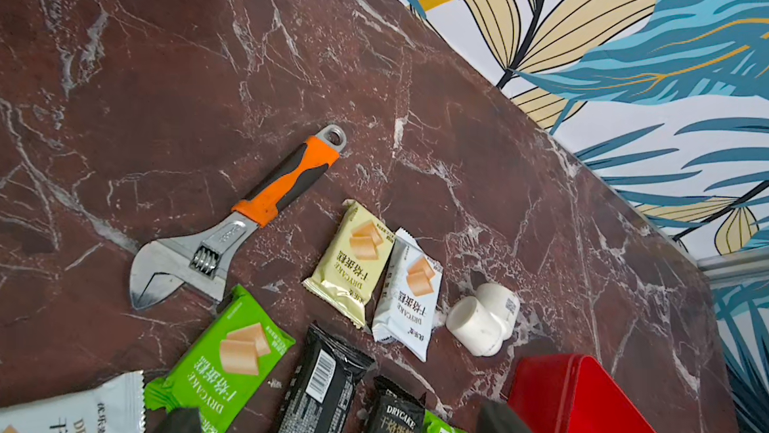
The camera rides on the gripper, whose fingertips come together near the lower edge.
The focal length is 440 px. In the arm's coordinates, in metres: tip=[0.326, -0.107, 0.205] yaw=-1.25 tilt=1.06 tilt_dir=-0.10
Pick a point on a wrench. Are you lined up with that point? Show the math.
Wrench: at (175, 261)
Where the gripper would land, going straight down: (131, 412)
Error right in the image ≈ 0.009 m
Error up in the image ≈ 0.074 m
Image right, in the arm's axes = (cos(yaw), sin(yaw)) = (cos(-1.25), sin(-1.25)) = (0.315, -0.949)
Image up, in the arm's axes = (-sin(yaw), cos(yaw)) = (0.949, 0.315)
Move = error right × image right + error up × image up = 0.009 × (0.315, -0.949) + 0.074 × (0.949, 0.315) = (0.073, 0.015) m
Goal = tip + move = (0.326, -0.107) + (0.073, 0.015) = (0.399, -0.092) m
Length of the move = √(0.073² + 0.015²) = 0.075 m
Lined up (within 0.02 m)? 0.075 ≥ 0.02, so no
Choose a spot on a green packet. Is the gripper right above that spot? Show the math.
Green packet: at (227, 363)
Where the gripper would land, going straight down: (131, 412)
Error right in the image ≈ 0.047 m
Error up in the image ≈ 0.023 m
Image right, in the arm's axes = (cos(yaw), sin(yaw)) = (cos(-1.25), sin(-1.25)) = (0.315, -0.949)
Image up, in the arm's axes = (-sin(yaw), cos(yaw)) = (0.949, 0.315)
Move = error right × image right + error up × image up = 0.047 × (0.315, -0.949) + 0.023 × (0.949, 0.315) = (0.037, -0.037) m
Goal = tip + move = (0.326, -0.107) + (0.037, -0.037) = (0.363, -0.144) m
Length of the move = √(0.037² + (-0.037)²) = 0.052 m
Lined up (within 0.02 m)? 0.052 ≥ 0.02, so no
